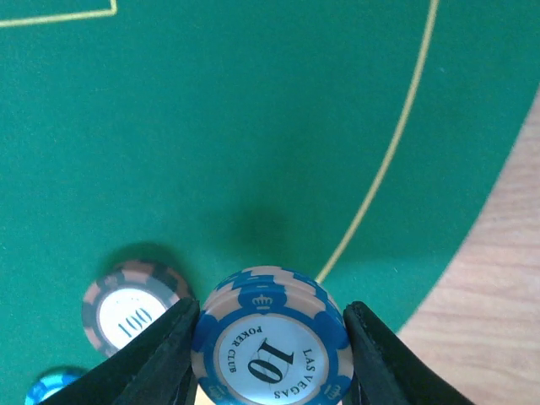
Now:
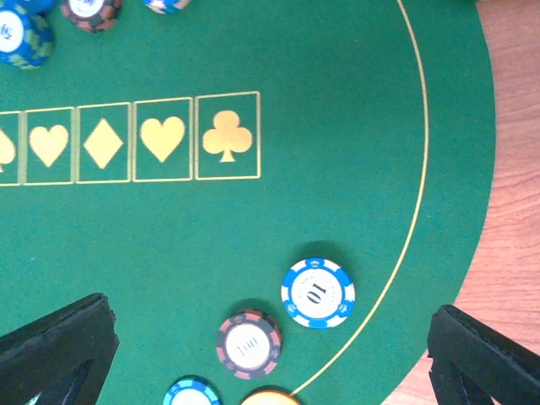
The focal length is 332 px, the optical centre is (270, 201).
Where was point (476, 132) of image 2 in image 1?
out of view
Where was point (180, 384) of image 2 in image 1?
[44, 382]
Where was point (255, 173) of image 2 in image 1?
[107, 5]
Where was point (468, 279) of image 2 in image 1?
[501, 181]
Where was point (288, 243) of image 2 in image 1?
[188, 141]
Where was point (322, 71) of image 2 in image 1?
out of view
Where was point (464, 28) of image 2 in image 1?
out of view
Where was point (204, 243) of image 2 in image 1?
[36, 154]
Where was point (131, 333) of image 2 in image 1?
out of view
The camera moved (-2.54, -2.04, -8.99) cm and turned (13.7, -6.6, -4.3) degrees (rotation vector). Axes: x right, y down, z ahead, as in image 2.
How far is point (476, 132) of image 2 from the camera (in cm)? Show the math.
In image 1: out of view, so can't triangulate
Depth by eye ≈ 18.6 cm
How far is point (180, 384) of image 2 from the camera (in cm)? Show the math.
In image 1: (44, 382)
Lens distortion: small
With the camera's turn undone = (44, 382) rotated by (-13.7, 6.6, 4.3) degrees = (48, 463)
Parallax in x = 48 - 180 = -132 px
Pixels from centre = 48 - 270 = -222 px
Depth = (focal length * move right - pixels from centre * move ahead) / parallax = (332 * (-2.54) - (-222) * (-8.99)) / (-132) = (-843.28 - 1995.78) / (-132) = -2839.06 / (-132) = 21.5 cm
